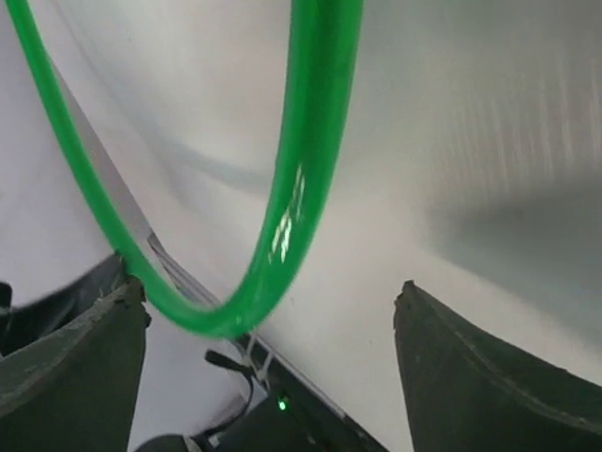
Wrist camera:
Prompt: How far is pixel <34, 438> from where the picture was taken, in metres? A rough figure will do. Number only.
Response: 0.07

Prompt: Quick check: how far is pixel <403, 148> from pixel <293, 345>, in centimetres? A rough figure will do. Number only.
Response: 24

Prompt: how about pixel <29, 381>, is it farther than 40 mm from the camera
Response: Yep.

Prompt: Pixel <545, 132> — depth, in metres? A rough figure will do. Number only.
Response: 0.10

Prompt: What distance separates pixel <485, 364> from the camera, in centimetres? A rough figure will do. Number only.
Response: 9

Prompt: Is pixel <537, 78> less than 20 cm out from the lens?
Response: Yep.

